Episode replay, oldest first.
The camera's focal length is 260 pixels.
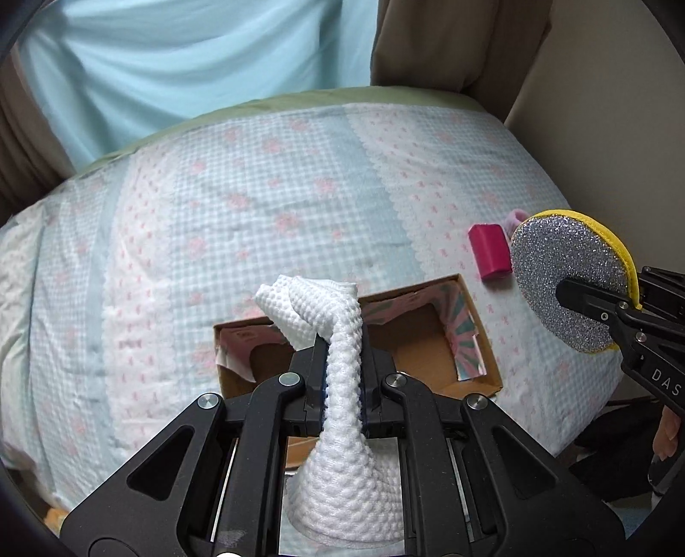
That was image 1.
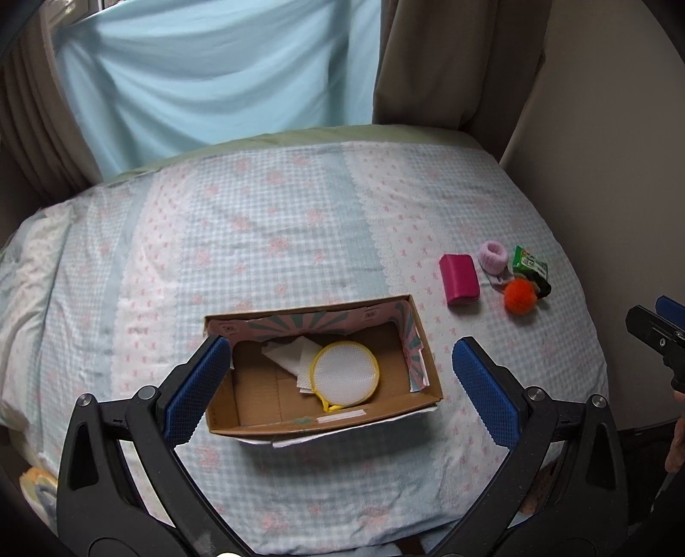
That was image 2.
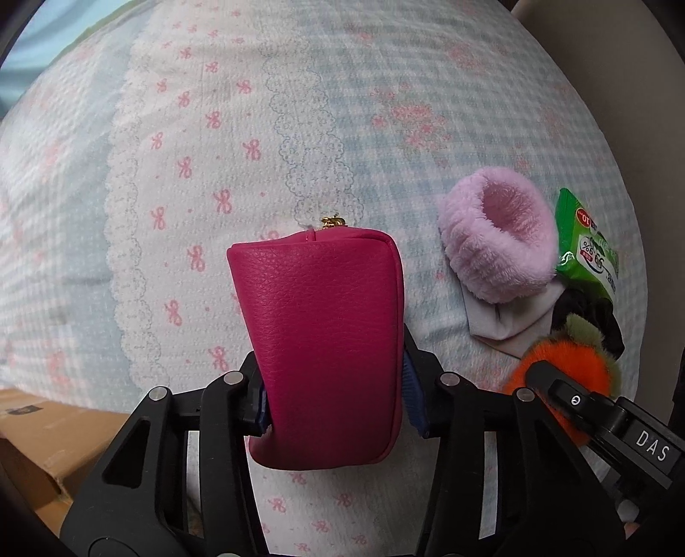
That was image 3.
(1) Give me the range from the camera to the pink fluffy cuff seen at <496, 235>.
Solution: 10 centimeters.
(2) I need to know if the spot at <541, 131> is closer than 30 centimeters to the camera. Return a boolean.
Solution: True
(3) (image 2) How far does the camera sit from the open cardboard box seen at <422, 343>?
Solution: 35 centimeters.
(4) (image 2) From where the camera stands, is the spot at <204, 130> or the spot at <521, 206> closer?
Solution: The spot at <521, 206>.
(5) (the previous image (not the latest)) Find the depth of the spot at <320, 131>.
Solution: 77 centimeters.
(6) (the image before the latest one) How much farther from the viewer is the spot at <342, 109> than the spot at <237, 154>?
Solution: 28 centimeters.
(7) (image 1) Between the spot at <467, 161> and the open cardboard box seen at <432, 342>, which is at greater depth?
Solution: The spot at <467, 161>.
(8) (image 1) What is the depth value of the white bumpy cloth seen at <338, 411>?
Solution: 7 centimeters.
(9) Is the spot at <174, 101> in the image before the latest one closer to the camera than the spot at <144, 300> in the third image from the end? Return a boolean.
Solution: False
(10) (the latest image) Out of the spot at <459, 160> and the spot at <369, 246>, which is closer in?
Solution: The spot at <369, 246>.
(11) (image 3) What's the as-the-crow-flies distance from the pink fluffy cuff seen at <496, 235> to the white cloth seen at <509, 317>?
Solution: 6 centimeters.
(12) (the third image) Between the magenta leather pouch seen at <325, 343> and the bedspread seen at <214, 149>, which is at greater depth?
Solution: The bedspread.
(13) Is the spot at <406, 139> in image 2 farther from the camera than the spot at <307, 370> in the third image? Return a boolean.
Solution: True
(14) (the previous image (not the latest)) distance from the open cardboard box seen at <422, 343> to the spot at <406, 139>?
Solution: 66 centimeters.
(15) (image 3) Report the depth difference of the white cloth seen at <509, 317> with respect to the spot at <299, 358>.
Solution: 6 centimeters.
